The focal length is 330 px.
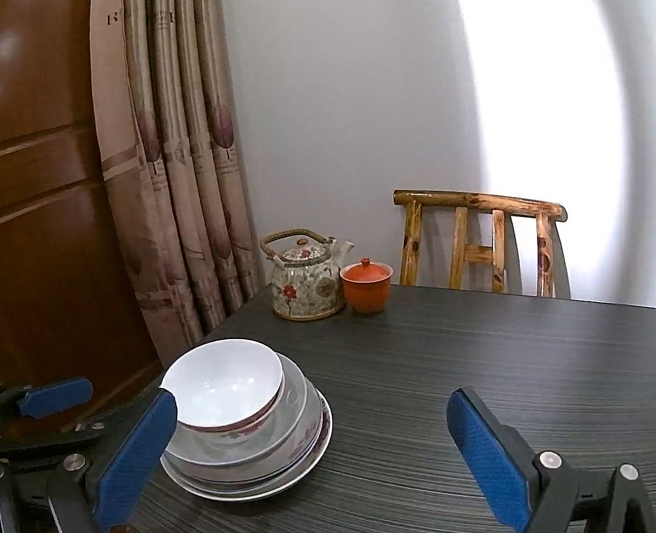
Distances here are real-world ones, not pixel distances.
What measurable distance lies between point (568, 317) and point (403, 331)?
31.1cm

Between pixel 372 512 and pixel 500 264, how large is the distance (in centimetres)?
59.9

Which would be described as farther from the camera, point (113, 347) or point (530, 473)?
point (113, 347)

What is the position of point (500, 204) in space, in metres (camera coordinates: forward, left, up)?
(0.663, -0.387, 0.144)

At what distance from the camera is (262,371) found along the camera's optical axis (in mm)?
281

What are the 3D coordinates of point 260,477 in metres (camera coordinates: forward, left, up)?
(0.222, 0.053, -0.167)

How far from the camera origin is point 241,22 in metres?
0.794

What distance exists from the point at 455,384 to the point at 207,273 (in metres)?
0.748

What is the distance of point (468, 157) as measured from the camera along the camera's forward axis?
2.255 ft

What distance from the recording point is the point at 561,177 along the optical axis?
593 millimetres

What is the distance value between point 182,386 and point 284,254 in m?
0.322

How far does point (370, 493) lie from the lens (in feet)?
0.795

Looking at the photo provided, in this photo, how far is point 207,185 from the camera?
0.887 m

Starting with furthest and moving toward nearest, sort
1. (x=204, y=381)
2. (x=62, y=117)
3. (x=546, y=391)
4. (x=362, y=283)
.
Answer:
(x=62, y=117)
(x=362, y=283)
(x=546, y=391)
(x=204, y=381)

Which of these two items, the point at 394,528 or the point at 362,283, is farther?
the point at 362,283

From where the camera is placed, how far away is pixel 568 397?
0.997ft

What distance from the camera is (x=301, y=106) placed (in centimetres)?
82.6

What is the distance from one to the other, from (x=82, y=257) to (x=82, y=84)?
0.511m

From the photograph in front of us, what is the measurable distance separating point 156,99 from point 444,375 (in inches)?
35.14

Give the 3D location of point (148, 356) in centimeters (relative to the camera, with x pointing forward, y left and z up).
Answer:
(93.1, 58.0, -28.3)

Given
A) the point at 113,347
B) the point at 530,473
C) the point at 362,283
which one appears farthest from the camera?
the point at 113,347

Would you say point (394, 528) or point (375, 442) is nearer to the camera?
point (394, 528)

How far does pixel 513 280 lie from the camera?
28.59 inches
